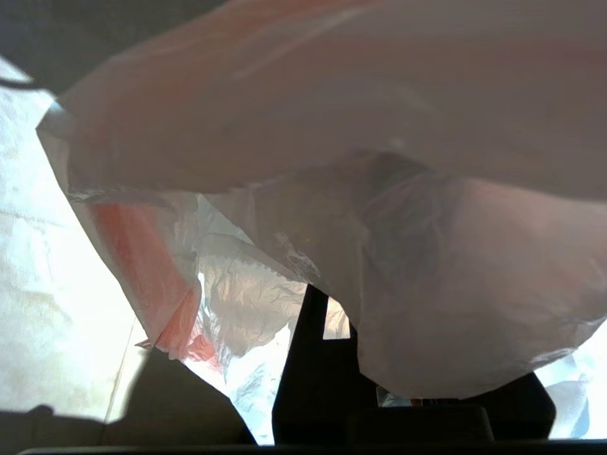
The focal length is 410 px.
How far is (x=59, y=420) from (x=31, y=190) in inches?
11.17

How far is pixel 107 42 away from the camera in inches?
12.86

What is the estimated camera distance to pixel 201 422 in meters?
0.538

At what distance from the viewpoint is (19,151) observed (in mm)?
354

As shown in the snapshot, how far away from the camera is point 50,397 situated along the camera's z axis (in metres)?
0.472

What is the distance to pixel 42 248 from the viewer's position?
1.296 ft

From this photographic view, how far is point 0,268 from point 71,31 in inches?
8.67

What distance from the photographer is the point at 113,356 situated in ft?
1.523

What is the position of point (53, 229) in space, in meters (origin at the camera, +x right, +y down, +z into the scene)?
(-0.224, 0.002, 0.390)

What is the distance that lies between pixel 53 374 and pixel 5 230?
17.3 centimetres

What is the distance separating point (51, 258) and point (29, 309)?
6.1cm

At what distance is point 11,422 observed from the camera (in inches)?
18.85

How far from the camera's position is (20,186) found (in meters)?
0.366

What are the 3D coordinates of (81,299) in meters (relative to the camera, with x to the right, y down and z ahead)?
(-0.218, 0.072, 0.425)

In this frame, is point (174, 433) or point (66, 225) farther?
point (174, 433)

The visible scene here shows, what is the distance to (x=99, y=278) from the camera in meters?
0.420

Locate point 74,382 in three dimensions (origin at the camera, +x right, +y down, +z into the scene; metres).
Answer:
(-0.249, 0.170, 0.470)

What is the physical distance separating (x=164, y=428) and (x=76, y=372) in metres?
0.135

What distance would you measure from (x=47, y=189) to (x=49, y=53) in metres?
0.112
